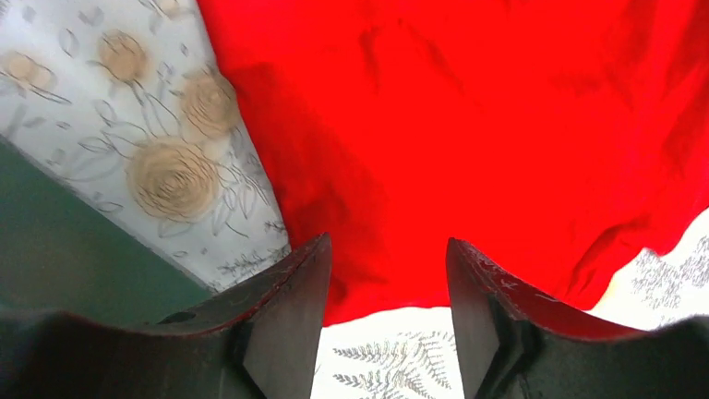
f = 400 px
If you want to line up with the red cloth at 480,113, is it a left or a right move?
right
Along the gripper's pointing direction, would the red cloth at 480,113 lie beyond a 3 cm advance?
yes
